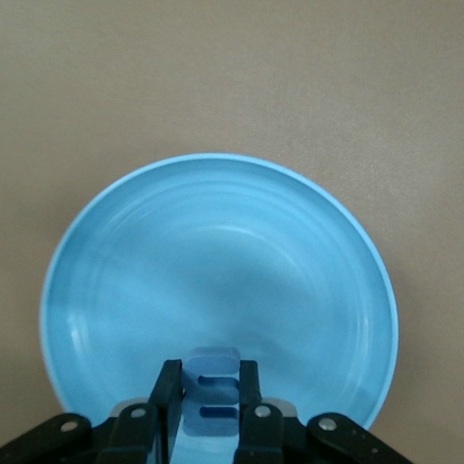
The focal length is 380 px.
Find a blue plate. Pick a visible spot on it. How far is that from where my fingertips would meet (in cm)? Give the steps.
Where the fingertips would meet: at (209, 382), depth ≈ 16.4 cm
Blue plate: at (207, 249), depth ≈ 22.1 cm
Forward = object depth - fingertip depth = 22.1 - 16.4 = 5.7 cm
Right of the fingertips ≈ -0.5 cm
Down from the fingertips ≈ -5.7 cm
Straight-line distance = sqrt(forward^2 + right^2 + down^2) = sqrt(5.7^2 + (-0.5)^2 + (-5.7)^2) = 8.1 cm
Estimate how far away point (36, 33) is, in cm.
22.2
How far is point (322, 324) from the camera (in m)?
0.218
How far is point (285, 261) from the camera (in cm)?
21.8
